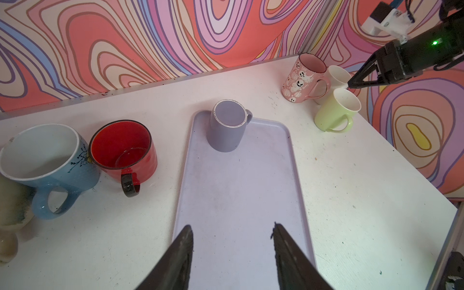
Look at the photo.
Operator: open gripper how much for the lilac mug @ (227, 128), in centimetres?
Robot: About 7.8 centimetres.
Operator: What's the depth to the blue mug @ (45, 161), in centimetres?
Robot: I'd estimate 25.8 centimetres.
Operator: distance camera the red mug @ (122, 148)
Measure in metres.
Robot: Somewhere near 0.324 metres.
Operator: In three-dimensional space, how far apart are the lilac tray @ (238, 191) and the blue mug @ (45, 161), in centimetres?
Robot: Around 33.4 centimetres.
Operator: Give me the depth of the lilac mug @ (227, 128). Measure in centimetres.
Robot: 32.8 centimetres or so.
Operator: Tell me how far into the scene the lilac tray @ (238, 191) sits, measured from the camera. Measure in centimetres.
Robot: Close to 35.4 centimetres.
